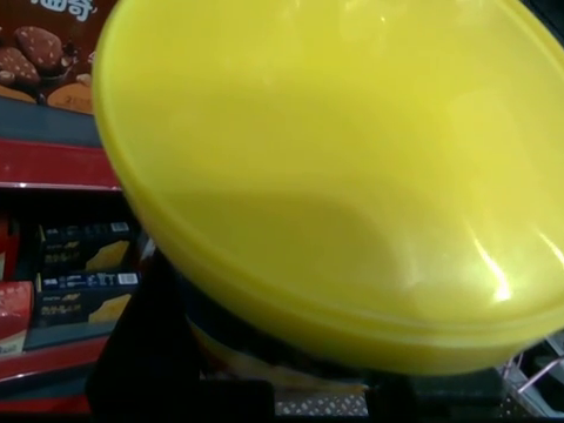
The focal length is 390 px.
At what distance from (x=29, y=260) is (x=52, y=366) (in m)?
0.178

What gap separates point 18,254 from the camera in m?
0.602

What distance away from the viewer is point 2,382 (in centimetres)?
54.9

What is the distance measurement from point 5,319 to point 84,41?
391 mm

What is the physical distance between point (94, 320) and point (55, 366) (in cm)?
9.1

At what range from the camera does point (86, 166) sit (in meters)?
0.334

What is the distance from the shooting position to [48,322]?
0.588m

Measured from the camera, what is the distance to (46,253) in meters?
0.614

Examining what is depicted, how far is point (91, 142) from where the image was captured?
0.338m

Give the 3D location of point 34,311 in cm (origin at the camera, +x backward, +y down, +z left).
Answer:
(-54.8, 15.1, 37.0)

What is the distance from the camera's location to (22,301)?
1.650 feet

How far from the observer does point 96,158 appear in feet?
1.115

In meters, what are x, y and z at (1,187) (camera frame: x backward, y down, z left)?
(-0.292, -0.020, 0.226)

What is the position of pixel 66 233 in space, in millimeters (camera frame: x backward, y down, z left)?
(-621, 37, 362)

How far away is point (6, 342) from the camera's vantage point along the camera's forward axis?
0.517 metres
